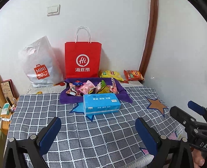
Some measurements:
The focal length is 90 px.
How far is the purple cloth tray at pixel x=69, y=98 away from the checked tablecloth at pixel x=94, y=137?
=> Around 216 mm, point to point.
how far between point x=150, y=69 and point x=124, y=18
=> It comes to 508 mm.
Relative to the camera, is point x=63, y=54 farther off than the checked tablecloth at pixel x=94, y=137? Return a boolean.
=> True
